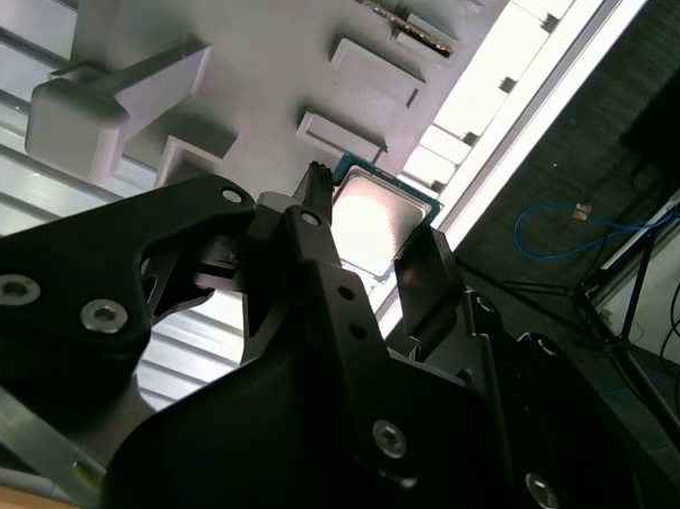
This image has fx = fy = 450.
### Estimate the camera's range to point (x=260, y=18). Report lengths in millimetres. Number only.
257

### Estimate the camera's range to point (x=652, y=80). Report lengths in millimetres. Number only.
1073

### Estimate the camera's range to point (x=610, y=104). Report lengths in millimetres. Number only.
1108

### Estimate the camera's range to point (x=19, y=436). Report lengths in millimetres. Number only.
64

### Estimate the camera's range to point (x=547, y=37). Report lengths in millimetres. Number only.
265

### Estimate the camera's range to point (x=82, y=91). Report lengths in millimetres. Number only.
155

